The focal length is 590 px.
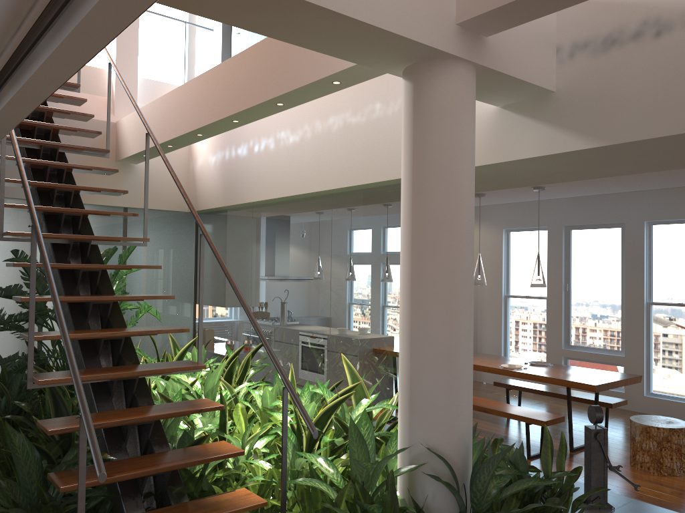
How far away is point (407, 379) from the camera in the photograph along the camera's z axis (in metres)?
2.56

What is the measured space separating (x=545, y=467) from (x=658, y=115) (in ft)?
5.81

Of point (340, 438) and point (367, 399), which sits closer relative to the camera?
point (340, 438)

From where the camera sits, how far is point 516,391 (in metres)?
8.42

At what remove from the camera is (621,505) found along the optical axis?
333 centimetres

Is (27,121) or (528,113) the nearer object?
(528,113)

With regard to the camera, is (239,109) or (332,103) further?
(332,103)

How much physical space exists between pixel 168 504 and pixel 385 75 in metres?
2.86

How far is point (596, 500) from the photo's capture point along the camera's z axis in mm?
3273

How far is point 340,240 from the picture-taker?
449 cm

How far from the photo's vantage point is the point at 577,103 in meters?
2.87

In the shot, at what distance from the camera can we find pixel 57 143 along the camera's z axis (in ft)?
13.2

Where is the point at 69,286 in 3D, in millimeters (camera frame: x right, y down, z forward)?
(-1473, 164, 3205)

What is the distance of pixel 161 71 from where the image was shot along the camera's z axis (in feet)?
24.8

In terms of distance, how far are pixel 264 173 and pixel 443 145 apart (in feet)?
9.24

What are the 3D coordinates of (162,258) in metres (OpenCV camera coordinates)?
(-1.88, 0.02, 6.20)

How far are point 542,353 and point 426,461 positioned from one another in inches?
252

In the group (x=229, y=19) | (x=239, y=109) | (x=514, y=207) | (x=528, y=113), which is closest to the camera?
(x=229, y=19)

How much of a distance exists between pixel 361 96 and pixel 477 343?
593 centimetres

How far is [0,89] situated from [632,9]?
2.68 meters

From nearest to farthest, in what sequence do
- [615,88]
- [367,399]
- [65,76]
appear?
[65,76] → [615,88] → [367,399]

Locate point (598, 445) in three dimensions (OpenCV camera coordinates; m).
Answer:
(1.42, 1.05, 3.29)

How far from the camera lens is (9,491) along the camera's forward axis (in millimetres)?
2486
